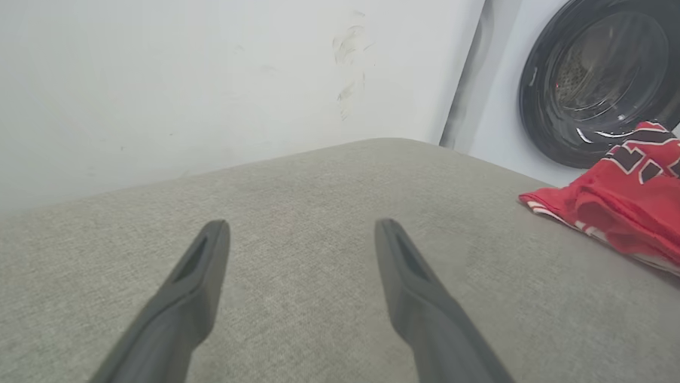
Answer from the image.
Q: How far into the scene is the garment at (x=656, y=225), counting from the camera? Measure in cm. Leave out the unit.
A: 31.7
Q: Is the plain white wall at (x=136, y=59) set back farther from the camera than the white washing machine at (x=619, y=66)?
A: No.
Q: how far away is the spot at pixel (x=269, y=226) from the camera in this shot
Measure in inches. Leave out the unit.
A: 10.5
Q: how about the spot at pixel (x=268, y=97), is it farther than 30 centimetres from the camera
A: Yes.
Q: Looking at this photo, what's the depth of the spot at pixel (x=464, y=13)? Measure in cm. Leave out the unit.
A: 96.3
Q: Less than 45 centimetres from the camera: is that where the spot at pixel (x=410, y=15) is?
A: No.
